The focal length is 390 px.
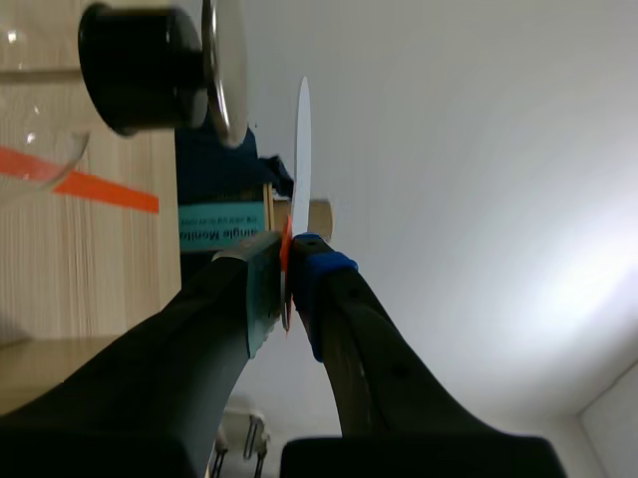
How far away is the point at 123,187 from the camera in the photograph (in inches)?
14.30

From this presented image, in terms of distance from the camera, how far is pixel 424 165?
110.5 cm

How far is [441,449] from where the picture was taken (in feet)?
0.139

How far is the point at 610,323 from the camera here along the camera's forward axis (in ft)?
5.411

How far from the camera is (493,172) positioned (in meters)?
1.121

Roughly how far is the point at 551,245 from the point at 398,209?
572 millimetres

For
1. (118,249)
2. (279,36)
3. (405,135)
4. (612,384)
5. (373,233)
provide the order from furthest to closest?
(612,384)
(373,233)
(405,135)
(279,36)
(118,249)

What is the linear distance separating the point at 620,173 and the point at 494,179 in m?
0.372

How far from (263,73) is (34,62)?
0.881 m

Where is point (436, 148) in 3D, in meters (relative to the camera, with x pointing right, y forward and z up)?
(0.303, 1.067, 0.240)

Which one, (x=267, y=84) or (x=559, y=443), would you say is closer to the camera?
(x=267, y=84)

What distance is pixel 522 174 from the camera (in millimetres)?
1128

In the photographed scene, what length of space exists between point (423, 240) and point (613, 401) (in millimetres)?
1695

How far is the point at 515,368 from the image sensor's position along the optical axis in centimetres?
192.2

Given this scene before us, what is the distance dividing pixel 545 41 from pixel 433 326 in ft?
3.707

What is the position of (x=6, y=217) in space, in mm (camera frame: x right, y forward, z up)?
(-188, 226, 11)

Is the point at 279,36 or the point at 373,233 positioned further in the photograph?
the point at 373,233

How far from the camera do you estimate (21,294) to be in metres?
0.235

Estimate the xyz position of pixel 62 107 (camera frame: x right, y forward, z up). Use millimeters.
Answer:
(-81, 118, 40)

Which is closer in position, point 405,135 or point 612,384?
point 405,135

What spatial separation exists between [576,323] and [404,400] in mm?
1940

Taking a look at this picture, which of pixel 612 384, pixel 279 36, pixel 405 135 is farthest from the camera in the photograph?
pixel 612 384

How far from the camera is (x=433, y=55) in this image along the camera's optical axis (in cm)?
89.9
